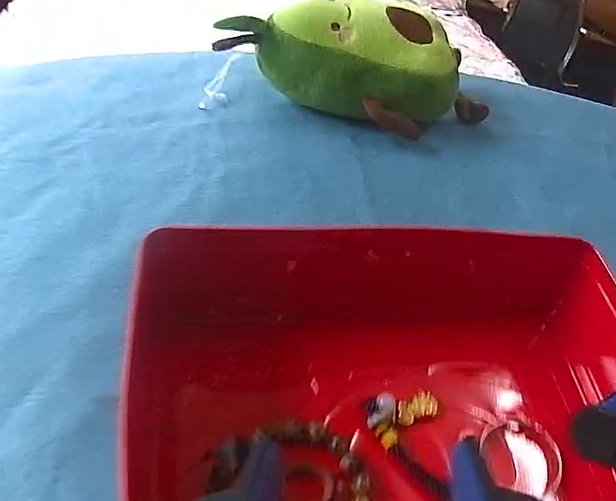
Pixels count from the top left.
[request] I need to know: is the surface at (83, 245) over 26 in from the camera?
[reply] nope
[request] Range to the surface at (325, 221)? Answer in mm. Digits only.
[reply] 353
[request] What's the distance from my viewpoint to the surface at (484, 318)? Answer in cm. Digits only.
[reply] 30.9
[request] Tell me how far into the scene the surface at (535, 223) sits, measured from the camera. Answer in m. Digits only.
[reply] 0.388
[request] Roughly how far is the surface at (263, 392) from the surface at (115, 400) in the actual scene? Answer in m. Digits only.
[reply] 0.075
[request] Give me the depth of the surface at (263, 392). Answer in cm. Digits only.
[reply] 25.7
